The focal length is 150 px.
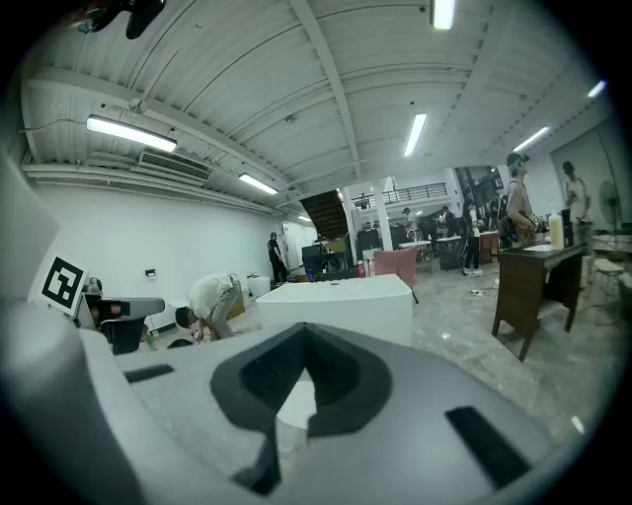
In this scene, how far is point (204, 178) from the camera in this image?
2118mm

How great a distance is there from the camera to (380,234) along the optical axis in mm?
3910

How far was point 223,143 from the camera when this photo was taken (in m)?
1.597

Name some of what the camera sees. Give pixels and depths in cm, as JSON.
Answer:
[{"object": "tub", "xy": [335, 301], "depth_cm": 113.7}]

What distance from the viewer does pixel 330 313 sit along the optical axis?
1156 millimetres

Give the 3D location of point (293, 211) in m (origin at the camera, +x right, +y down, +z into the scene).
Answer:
(-0.644, -1.420, 5.099)

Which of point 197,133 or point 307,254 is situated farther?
point 307,254

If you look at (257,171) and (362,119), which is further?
(257,171)

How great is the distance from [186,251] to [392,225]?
479.8 centimetres

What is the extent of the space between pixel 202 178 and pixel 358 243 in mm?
3764

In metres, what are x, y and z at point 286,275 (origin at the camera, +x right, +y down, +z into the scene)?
(-0.753, 0.704, 4.374)

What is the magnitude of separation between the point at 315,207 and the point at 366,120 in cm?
310.5

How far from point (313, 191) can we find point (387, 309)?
3774 mm

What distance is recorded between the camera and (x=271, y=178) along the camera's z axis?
122.38 inches

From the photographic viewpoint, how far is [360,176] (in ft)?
11.421

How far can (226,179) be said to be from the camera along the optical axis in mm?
2704

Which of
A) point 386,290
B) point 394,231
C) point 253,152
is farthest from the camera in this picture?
point 394,231

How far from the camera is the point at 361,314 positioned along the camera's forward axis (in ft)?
3.535
